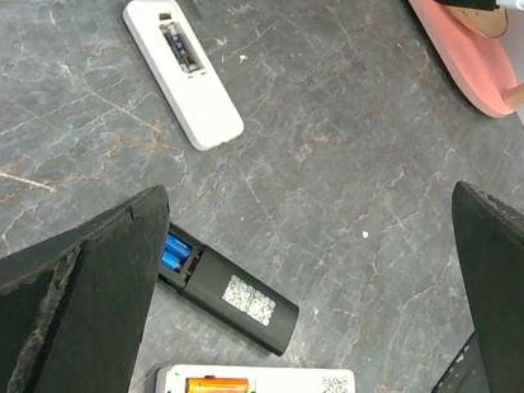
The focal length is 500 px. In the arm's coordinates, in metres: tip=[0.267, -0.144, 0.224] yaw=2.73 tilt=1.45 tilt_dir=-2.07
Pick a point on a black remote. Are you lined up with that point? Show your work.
Black remote: pixel (239, 301)
Going straight down, the gripper lands at: (91, 317)
Gap right in the image ~ 0.092 m
Gap up in the image ~ 0.020 m
Image right, in the arm's axes = (cos(yaw), sin(yaw)) = (cos(2.73), sin(2.73)) = (-0.916, 0.400)
Image up, in the arm's axes = (-sin(yaw), cos(yaw)) = (-0.400, -0.916)
Move = gap right * image right + gap up * image up = 0.092 * (-0.916, 0.400) + 0.020 * (-0.400, -0.916) = (-0.092, 0.018) m
New position = tip + move = (0.267, -0.144) + (-0.092, 0.018) = (0.175, -0.126) m
Distance to move = sqrt((-0.092)**2 + 0.018**2) = 0.094 m
Lined up (within 0.02 m)? 0.094 >= 0.02, so no
